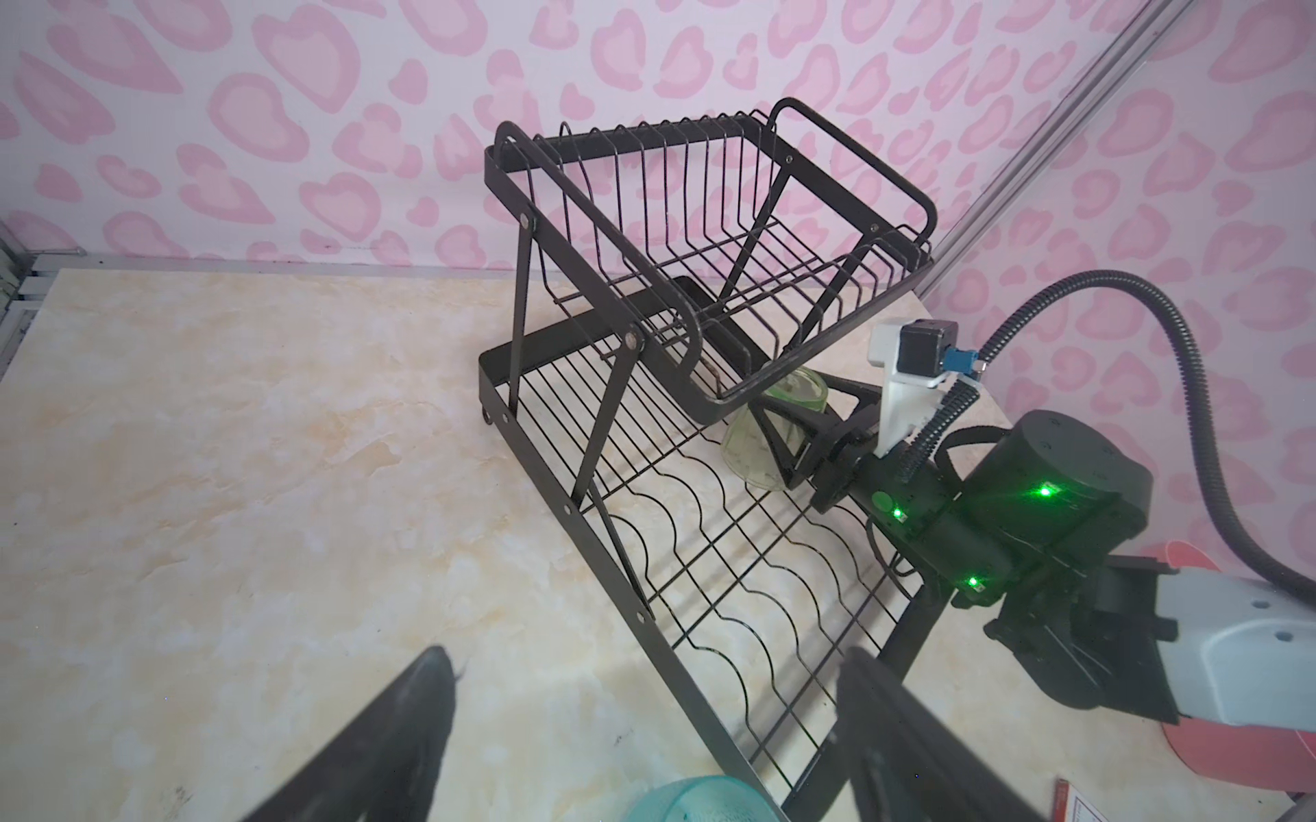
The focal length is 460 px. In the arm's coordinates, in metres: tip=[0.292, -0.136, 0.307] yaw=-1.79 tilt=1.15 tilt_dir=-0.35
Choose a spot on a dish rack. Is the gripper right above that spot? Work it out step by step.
Dish rack: pixel (569, 507)
Where the gripper would land: (525, 757)
Gap right in the picture ≈ 0.008 m
Gap up in the picture ≈ 0.156 m
Picture right, in the arm's axes = (cos(yaw), sin(yaw)) = (cos(-1.79), sin(-1.79)) = (-0.217, -0.976)
Picture up, in the arm's axes = (-sin(yaw), cos(yaw)) = (0.976, -0.217)
Move = gap right · picture right + gap up · picture up = 0.008 · (-0.217, -0.976) + 0.156 · (0.976, -0.217) = (0.151, -0.042) m
Target = tip + move = (0.292, -0.136) + (0.151, -0.042) = (0.443, -0.178) m
Distance to move = √(0.151² + (-0.042)²) = 0.157 m
Lined up (within 0.02 m)? 0.157 ≥ 0.02, so no
